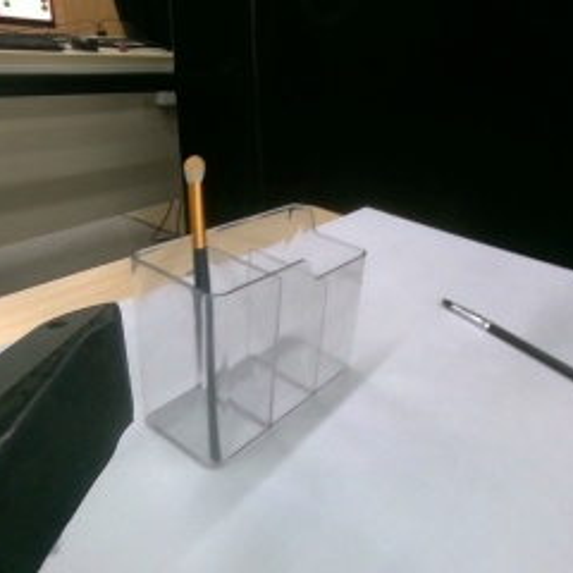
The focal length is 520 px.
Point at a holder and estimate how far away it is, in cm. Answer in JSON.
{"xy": [242, 342], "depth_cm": 24.3}
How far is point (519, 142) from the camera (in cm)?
112.8
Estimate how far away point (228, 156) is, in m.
1.485
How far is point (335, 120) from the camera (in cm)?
141.5
